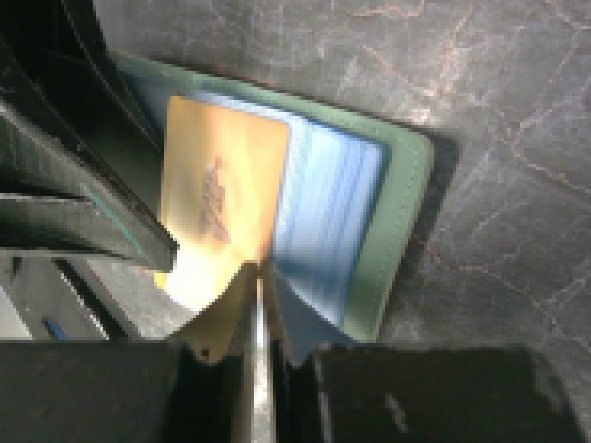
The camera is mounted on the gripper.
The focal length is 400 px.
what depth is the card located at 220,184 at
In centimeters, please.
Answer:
14.8cm
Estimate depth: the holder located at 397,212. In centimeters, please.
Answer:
11.8cm
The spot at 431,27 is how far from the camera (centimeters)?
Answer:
10.9cm
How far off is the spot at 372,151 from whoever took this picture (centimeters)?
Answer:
11.4cm
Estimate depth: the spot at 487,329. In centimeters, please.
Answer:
11.6cm
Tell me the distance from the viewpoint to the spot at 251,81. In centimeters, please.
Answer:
14.8cm
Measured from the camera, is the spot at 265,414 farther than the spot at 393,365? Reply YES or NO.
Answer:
YES
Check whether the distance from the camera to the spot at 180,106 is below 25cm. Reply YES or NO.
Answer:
YES
